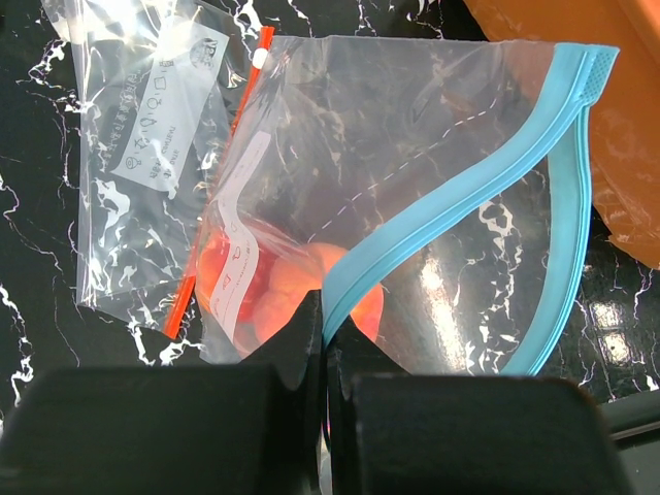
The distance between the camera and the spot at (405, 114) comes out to 318 mm.
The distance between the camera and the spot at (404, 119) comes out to 318 mm.
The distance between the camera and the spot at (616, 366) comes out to 328 mm.
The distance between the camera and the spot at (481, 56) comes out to 308 mm.
